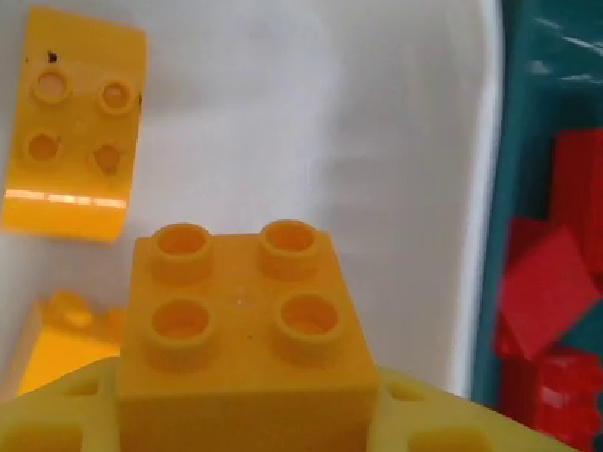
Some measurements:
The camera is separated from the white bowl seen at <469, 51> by 0.142 m.
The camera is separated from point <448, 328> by 0.142 m.
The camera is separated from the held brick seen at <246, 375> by 0.066 m.
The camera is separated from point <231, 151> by 0.178 m.
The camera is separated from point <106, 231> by 0.147 m.
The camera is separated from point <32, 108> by 0.134 m.
